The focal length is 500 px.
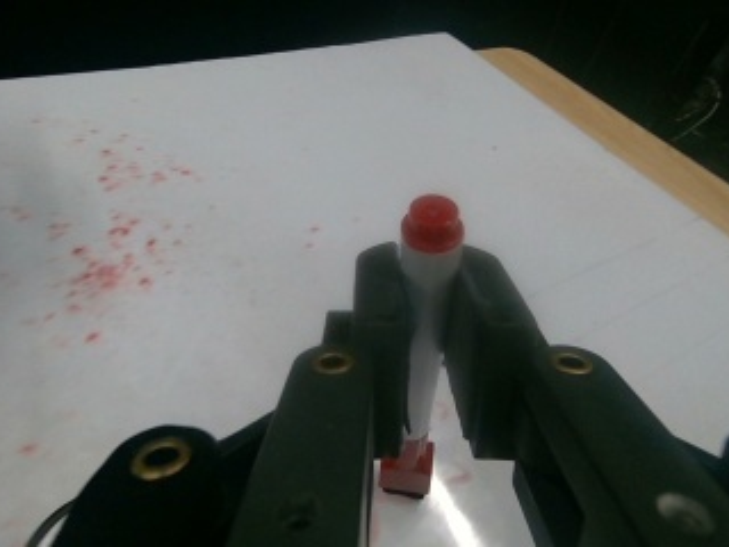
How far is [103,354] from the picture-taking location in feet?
0.633

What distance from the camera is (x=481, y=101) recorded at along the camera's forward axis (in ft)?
1.222

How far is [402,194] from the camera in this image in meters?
0.282

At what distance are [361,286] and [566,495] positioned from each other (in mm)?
47

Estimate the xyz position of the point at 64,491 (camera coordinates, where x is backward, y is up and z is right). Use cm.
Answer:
(-15.9, -6.9, -9.5)

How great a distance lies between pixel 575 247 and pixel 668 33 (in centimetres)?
127.1

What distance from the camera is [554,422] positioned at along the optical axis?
63mm

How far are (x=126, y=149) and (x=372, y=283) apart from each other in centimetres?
24.3

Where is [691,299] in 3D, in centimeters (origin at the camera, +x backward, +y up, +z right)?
(-25.3, -1.4, 17.2)

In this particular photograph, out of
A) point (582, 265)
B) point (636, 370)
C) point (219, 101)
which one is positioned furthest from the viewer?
point (219, 101)

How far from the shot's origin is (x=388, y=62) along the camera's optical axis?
0.395m

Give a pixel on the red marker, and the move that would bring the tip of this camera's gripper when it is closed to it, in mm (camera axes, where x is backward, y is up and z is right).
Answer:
[424,331], offset (15, -5, -1)

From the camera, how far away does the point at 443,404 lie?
0.627ft

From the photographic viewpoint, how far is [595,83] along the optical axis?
1.241 meters

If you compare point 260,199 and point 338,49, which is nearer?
point 260,199

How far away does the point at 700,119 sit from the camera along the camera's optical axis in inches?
59.43

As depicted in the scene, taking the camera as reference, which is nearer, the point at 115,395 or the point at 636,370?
the point at 115,395

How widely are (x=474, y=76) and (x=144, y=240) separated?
291 mm
